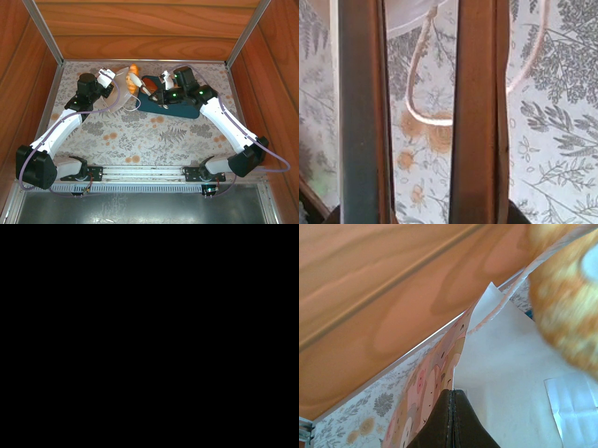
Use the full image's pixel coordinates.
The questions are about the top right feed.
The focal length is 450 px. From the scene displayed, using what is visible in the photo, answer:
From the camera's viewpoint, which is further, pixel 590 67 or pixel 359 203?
pixel 590 67

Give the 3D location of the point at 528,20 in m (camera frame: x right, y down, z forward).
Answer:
(0.069, -0.081, 0.394)

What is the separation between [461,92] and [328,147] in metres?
0.48

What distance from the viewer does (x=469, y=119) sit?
7.8cm

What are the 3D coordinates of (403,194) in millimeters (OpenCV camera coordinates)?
(-47, 83, 459)

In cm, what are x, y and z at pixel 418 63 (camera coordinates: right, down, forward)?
(-3.2, -5.1, 46.4)

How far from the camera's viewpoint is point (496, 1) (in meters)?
0.08

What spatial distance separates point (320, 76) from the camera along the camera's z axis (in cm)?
56.0

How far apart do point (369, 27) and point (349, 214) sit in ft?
0.11

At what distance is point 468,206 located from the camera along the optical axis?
2.97 inches

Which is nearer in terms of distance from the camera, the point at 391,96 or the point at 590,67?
the point at 590,67

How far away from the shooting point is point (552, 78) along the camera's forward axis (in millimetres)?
375

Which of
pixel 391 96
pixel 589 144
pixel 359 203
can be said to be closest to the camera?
pixel 359 203

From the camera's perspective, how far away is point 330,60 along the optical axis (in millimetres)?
554

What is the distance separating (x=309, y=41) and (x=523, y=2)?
0.31 meters

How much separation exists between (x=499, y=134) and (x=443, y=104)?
0.36 metres

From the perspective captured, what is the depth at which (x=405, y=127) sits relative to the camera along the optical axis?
0.47m

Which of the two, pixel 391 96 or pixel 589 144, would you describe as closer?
pixel 589 144

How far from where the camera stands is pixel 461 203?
7.6 centimetres

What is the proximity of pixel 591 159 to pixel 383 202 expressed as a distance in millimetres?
302

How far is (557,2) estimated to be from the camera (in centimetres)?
37.9

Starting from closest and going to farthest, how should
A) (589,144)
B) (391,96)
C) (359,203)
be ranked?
(359,203)
(589,144)
(391,96)

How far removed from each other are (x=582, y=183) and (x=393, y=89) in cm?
21.9
